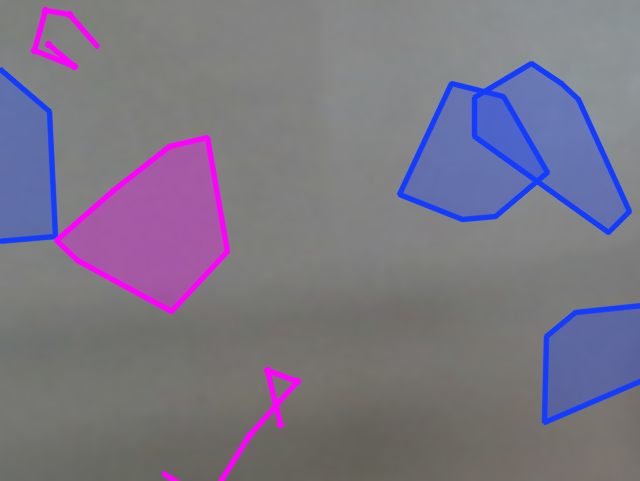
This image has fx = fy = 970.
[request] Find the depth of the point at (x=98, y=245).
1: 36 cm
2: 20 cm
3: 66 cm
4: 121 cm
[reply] 3
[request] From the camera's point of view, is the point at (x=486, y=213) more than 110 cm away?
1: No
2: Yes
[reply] 1
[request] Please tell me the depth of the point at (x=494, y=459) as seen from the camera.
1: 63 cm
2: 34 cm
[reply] 1
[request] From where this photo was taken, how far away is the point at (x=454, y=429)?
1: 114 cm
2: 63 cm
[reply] 2
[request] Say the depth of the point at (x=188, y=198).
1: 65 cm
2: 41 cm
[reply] 1
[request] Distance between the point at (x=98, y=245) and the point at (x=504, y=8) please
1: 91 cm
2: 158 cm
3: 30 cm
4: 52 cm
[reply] 3
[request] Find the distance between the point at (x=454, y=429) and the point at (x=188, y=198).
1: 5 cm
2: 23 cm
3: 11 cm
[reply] 2
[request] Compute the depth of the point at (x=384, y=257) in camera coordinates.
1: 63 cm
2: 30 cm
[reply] 1
